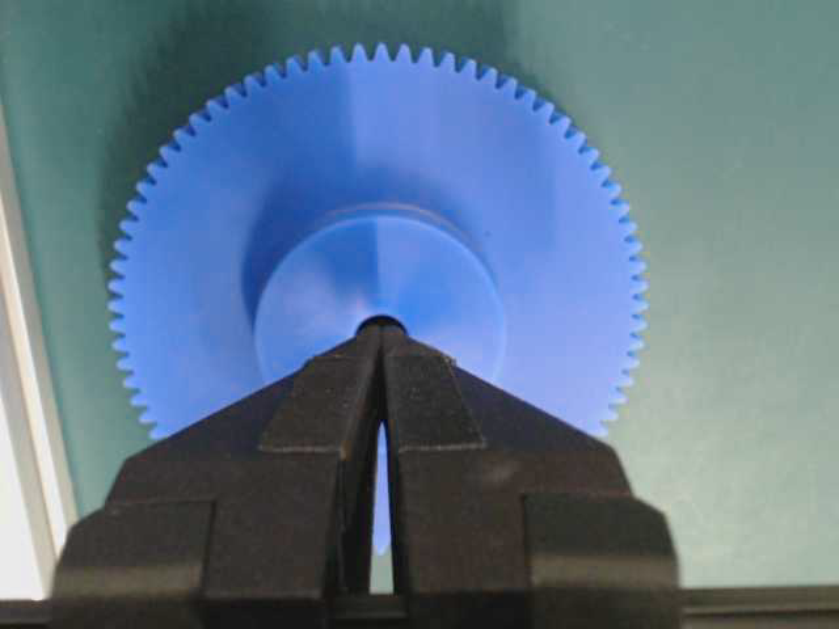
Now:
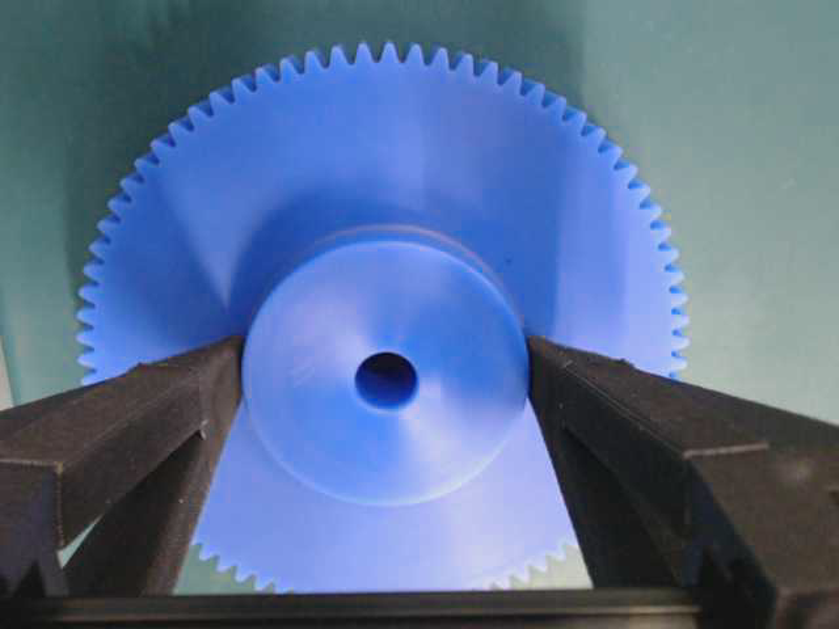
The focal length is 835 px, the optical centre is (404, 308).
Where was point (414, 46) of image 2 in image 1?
[403, 46]
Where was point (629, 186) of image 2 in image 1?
[592, 167]
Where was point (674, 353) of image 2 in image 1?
[634, 315]
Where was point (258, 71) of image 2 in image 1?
[268, 70]
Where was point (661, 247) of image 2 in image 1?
[621, 220]
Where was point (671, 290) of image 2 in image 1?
[631, 259]
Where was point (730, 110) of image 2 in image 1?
[682, 100]
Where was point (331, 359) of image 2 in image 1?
[331, 321]
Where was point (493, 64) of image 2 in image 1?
[472, 62]
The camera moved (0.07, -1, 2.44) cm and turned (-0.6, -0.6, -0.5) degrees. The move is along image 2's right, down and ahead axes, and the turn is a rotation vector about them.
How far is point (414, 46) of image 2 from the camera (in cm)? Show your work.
In image 1: (403, 46)
Lens distortion: small
Without the rotation = (403, 46) rotated by (0.6, 0.6, 0.5) degrees = (414, 36)
Disparity in y = 36 - 46 = -10 px
Pixels from centre = 36 - 308 = -272 px
Depth = (focal length * move down - pixels from centre * move ahead) / disparity = (835 * (-1) - (-272) * 2.44) / (-10) = (-835 - (-663.68)) / (-10) = -171.32 / (-10) = 17.1 cm
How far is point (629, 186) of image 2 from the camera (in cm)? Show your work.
In image 1: (592, 167)
Lens distortion: small
Without the rotation = (592, 167) rotated by (0.6, 0.6, 0.5) degrees = (603, 159)
Disparity in y = 159 - 186 = -27 px
Pixels from centre = 159 - 308 = -149 px
Depth = (focal length * move down - pixels from centre * move ahead) / disparity = (835 * (-1) - (-149) * 2.44) / (-27) = (-835 - (-363.56)) / (-27) = -471.44 / (-27) = 17.5 cm
